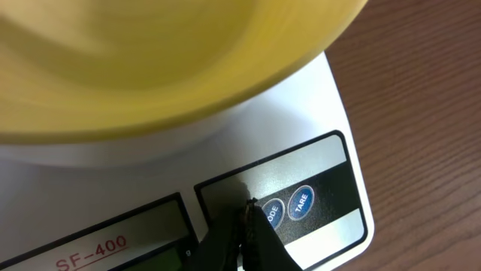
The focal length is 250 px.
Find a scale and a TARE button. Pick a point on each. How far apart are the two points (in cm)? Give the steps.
Scale: pixel (121, 218), depth ≈ 8.5 cm
TARE button: pixel (301, 202), depth ≈ 10.4 cm
Difference in the image plane ≈ 6.8 cm
Depth difference = 10.4 - 8.5 = 1.9 cm
Distance = √(difference in the image plane² + depth difference²) = √(6.8² + 1.9²) = 7.1 cm
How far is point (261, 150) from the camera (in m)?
0.099
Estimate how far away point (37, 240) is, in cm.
7.9
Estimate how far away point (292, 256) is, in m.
0.104
